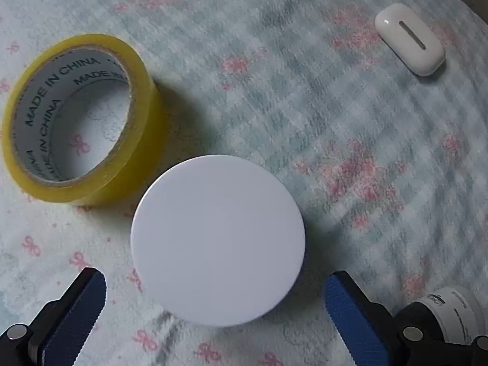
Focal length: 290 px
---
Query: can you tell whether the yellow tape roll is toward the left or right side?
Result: left
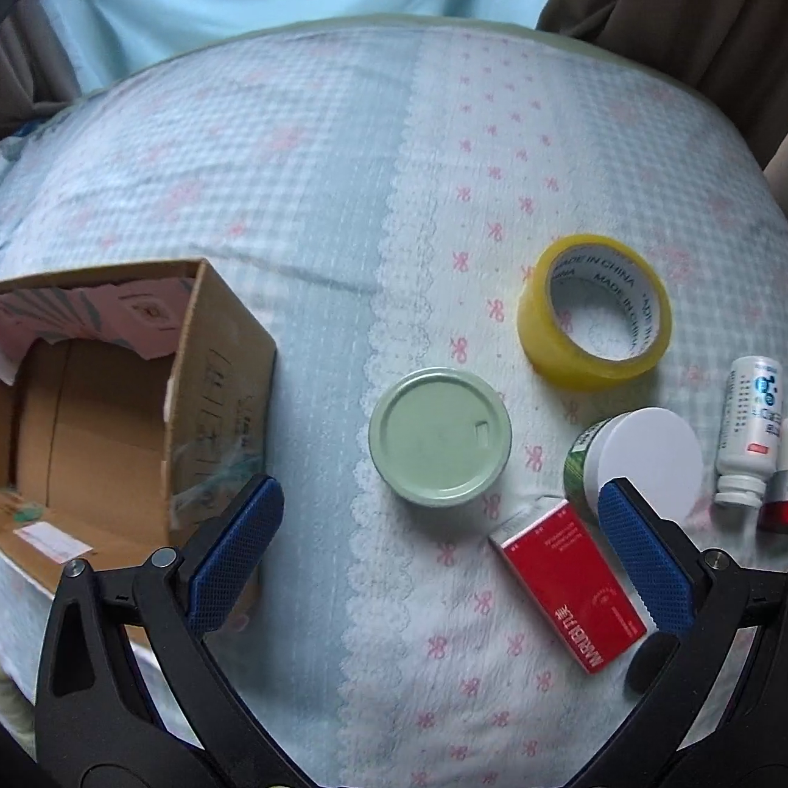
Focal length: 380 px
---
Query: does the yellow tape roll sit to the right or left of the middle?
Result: right
